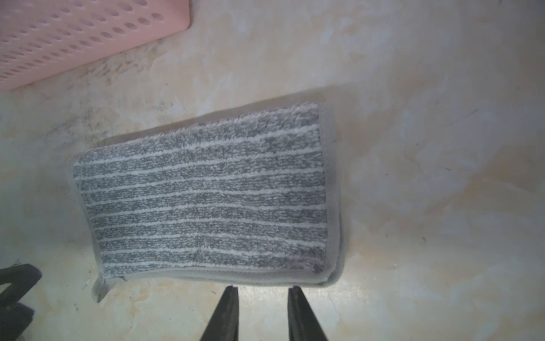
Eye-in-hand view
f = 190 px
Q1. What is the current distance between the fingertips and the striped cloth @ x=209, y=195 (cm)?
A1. It's 8.7 centimetres.

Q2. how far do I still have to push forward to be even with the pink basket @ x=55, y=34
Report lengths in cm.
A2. About 13.9 centimetres along the axis.

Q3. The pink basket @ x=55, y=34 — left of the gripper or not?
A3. yes

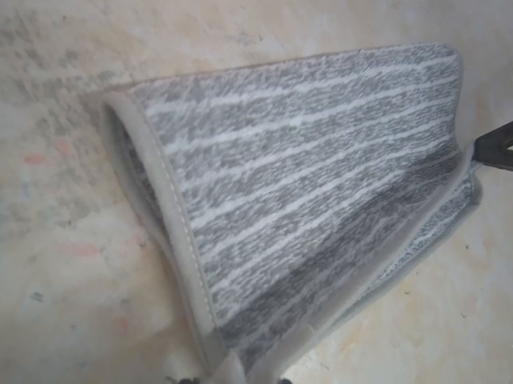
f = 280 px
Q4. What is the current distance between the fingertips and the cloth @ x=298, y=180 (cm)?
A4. It's 8.3 centimetres.

